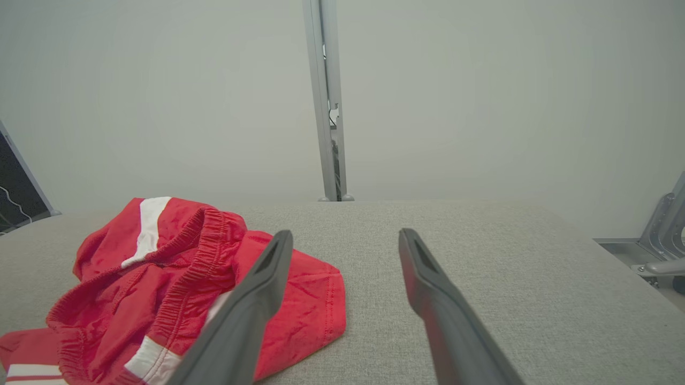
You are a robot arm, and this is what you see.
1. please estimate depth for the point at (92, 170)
About 822mm.
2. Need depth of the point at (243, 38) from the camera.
Estimated at 628mm.
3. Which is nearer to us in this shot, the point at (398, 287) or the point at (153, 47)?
Should be the point at (398, 287).
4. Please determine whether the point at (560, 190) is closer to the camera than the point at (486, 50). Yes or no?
No
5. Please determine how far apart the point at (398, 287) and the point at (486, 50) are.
Straight line: 633mm.
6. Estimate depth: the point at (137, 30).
Roughly 630mm from the viewpoint.
